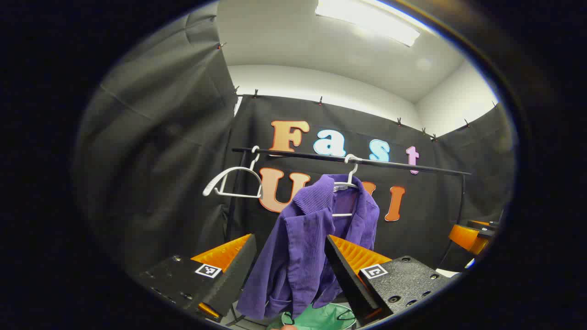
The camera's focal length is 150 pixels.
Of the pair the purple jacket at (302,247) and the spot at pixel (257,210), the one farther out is the spot at pixel (257,210).
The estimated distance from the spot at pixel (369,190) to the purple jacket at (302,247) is 0.781 m.
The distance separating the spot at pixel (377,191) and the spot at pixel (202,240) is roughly 1.177 m.
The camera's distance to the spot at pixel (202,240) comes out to 0.648 m.
